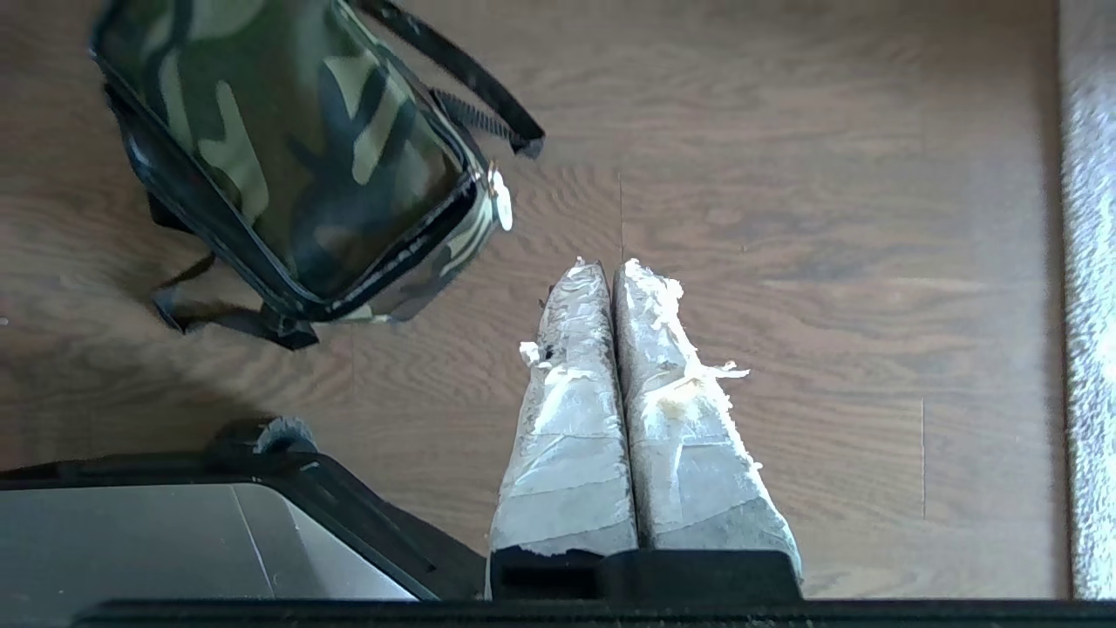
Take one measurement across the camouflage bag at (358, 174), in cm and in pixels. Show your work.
Physical size ≈ 30.7 cm
Opposite edges: (136, 174), (499, 174)
Apparent size = 499 - 136 = 363 px
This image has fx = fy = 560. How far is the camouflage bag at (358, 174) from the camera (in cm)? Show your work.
Distance = focal length * physical size / apparent size = 560 * 30.7 / 363 = 47.4 cm
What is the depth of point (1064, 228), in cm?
57.7
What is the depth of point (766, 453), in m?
0.598
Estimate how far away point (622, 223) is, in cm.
60.8
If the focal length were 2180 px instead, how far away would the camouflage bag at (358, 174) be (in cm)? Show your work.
Distance = focal length * physical size / apparent size = 2180 * 30.7 / 363 = 184.4 cm
